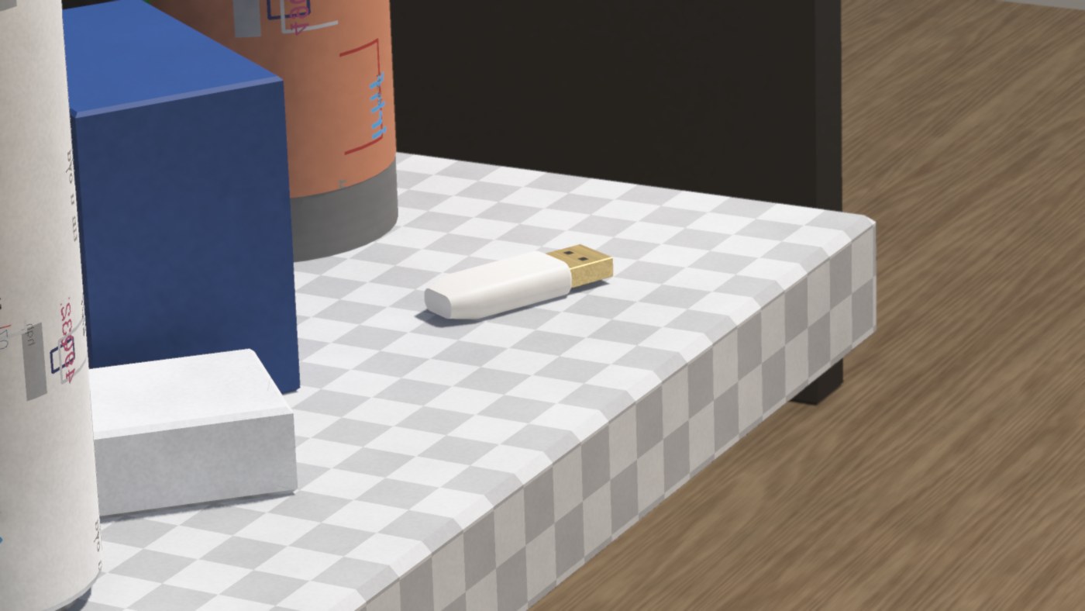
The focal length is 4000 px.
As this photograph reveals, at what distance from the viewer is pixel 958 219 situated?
3.426 metres

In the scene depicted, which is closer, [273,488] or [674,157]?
[273,488]

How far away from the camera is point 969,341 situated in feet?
10.316

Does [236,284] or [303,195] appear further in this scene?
[303,195]

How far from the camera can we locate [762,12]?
293.5 cm

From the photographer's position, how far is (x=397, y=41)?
309.5cm

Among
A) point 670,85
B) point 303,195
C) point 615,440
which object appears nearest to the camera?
point 615,440

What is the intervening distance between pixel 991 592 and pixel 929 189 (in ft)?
2.836

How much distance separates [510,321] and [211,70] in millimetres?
93

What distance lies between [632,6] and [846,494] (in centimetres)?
40.9

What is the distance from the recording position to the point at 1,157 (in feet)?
2.192

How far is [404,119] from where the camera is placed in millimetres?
3115

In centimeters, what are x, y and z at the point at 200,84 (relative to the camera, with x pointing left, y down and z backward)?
(6.7, -4.3, -78.1)

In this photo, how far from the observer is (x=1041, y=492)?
9.357 feet

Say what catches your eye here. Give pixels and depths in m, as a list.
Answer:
- block [190, 433]: 0.746 m

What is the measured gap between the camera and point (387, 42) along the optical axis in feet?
2.920

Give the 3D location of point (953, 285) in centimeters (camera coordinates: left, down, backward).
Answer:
(-33.6, -1.6, -326.7)

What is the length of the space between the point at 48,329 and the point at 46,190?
2.5 centimetres
